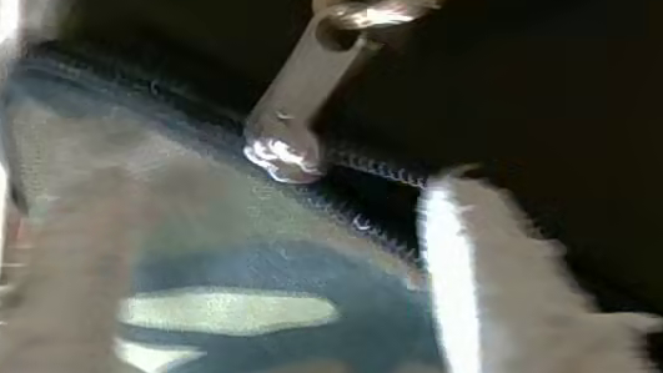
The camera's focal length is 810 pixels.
> From where this photo was taken, how far away is the spot at (201,260)?
Options: 3.7 centimeters | 8.1 centimeters | 38.8 centimeters | 17.8 centimeters
17.8 centimeters
> Give me the depth of the spot at (127,150).
Options: 38.6 centimeters | 24.8 centimeters | 15.9 centimeters
15.9 centimeters
> Looking at this photo, what's the depth of the spot at (63,50)?
Options: 8.1 centimeters | 15.2 centimeters
15.2 centimeters
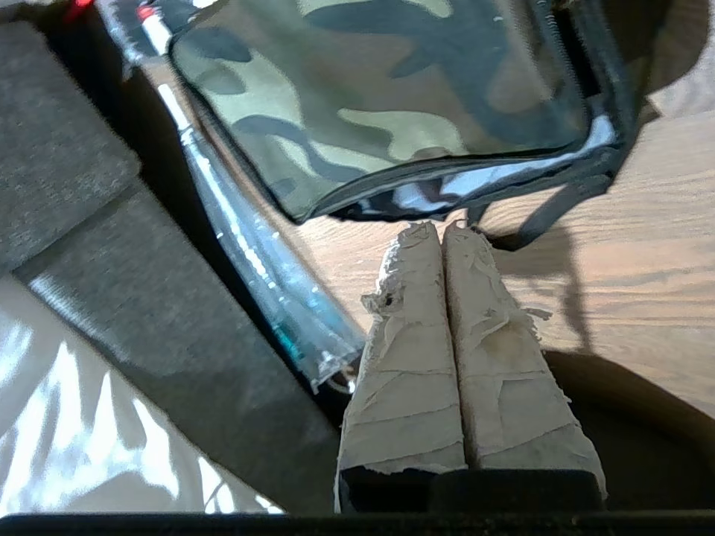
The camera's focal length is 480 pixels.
> From where this photo was taken, how far away is the spot at (690,332)?
Options: 52.1 centimeters | 333.4 centimeters | 96.7 centimeters | 179.6 centimeters
52.1 centimeters
> Give me the depth of the spot at (590,425).
Options: 103.0 centimeters | 65.7 centimeters | 161.6 centimeters
65.7 centimeters
> Looking at this photo, what's the depth of the spot at (411,76)?
Options: 62.5 centimeters | 16.0 centimeters | 31.6 centimeters | 8.1 centimeters
31.6 centimeters
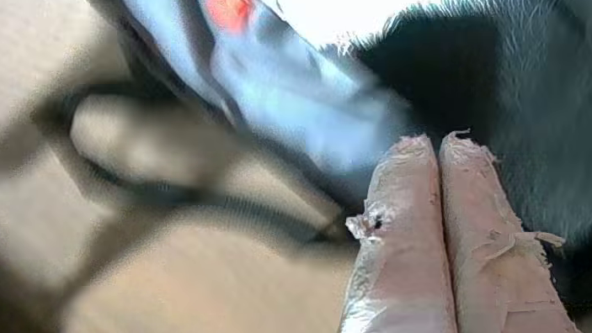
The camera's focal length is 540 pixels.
> From where this photo was taken, how far away is the spot at (56,110)?
Options: 37.9 centimeters | 19.0 centimeters
37.9 centimeters
> Give me the depth of the spot at (161,95).
Options: 10.9 centimeters | 65.9 centimeters | 19.9 centimeters | 36.2 centimeters
36.2 centimeters
> Looking at this photo, what's the depth of the spot at (92,119)?
Options: 135.1 centimeters | 88.2 centimeters | 57.6 centimeters | 37.6 centimeters
37.6 centimeters
